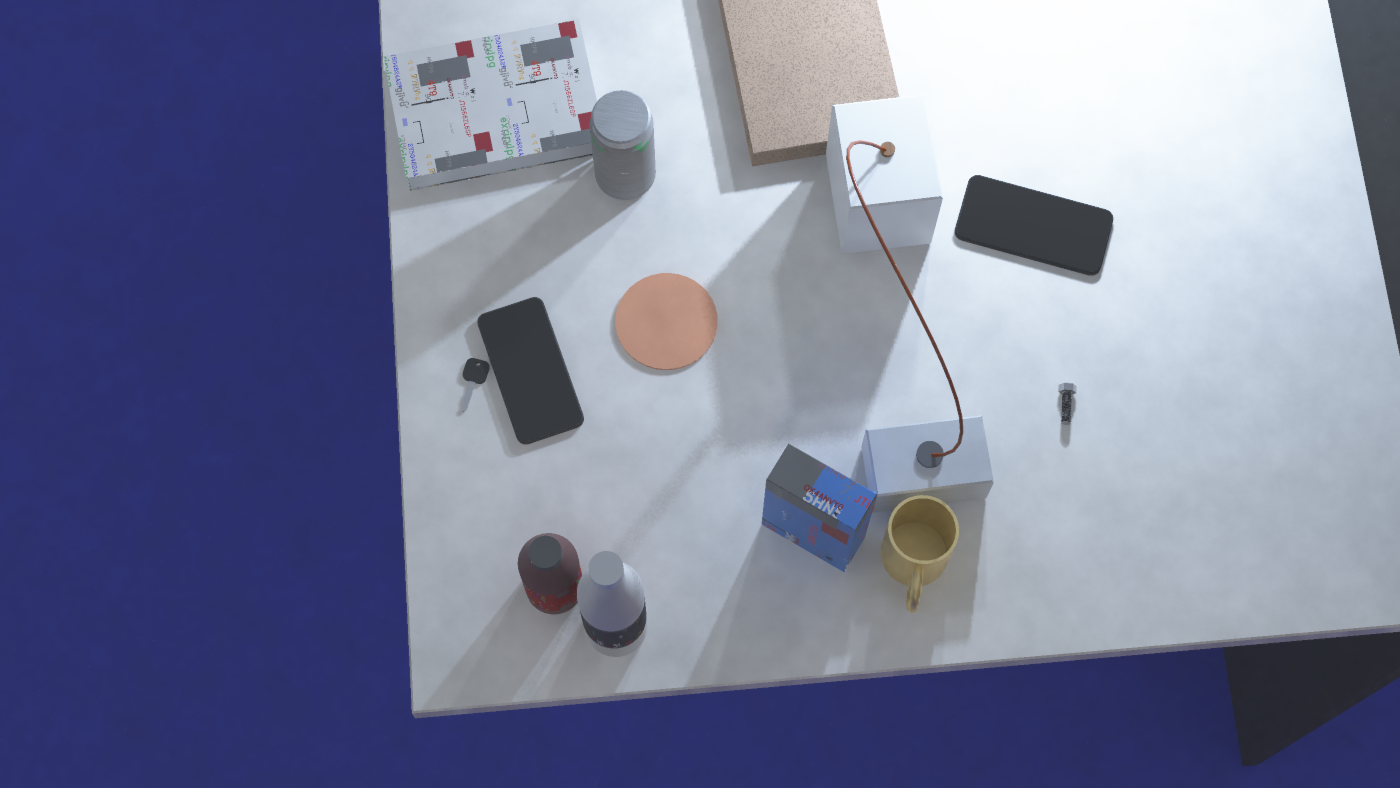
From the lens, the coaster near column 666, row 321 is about 2.1m away.
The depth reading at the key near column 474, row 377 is 2.1m.
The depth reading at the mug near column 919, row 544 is 2.1m.
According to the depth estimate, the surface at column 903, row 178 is 2.1m from the camera.
